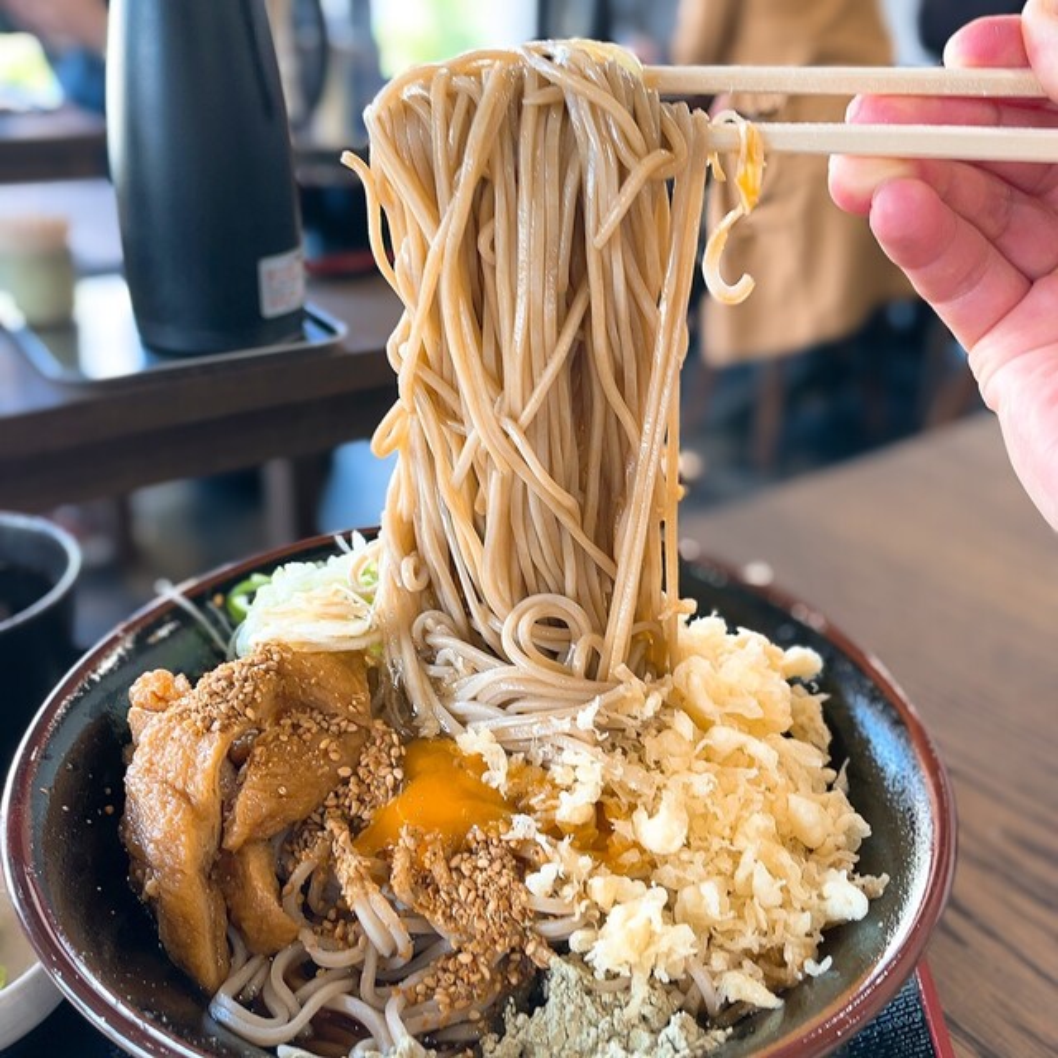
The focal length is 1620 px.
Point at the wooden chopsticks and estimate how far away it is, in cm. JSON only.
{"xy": [872, 83], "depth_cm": 34.9}
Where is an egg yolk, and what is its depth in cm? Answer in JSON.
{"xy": [435, 797], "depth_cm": 35.6}
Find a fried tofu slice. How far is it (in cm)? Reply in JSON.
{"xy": [192, 807], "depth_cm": 33.9}
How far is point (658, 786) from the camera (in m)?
0.36
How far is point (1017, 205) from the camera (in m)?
0.42
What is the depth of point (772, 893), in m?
0.35
